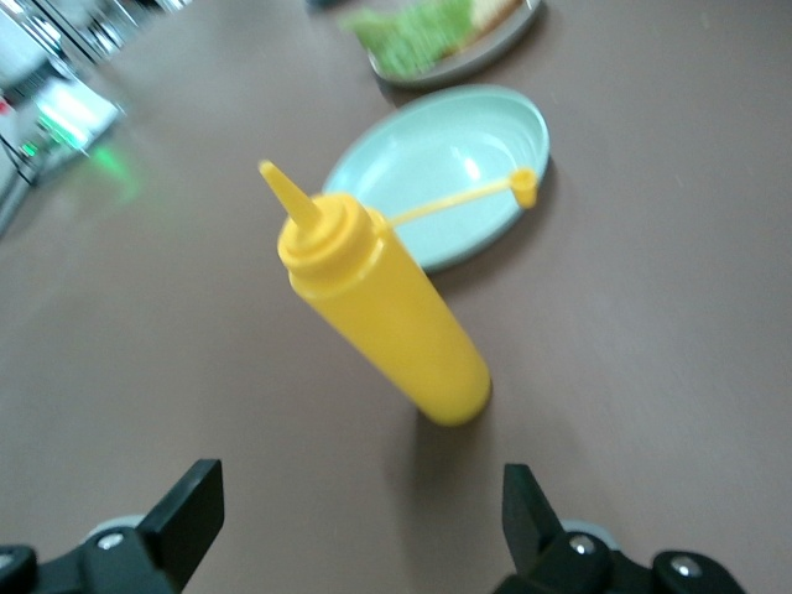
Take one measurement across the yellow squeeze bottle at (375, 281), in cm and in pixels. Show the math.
Physical size ≈ 4.4 cm
Edges: (332, 325), (406, 251)
Apparent size = sqrt((406 - 332)^2 + (325 - 251)^2) = 105 px
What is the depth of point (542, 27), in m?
0.483
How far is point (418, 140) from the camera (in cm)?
44.2
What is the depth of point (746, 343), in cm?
23.4
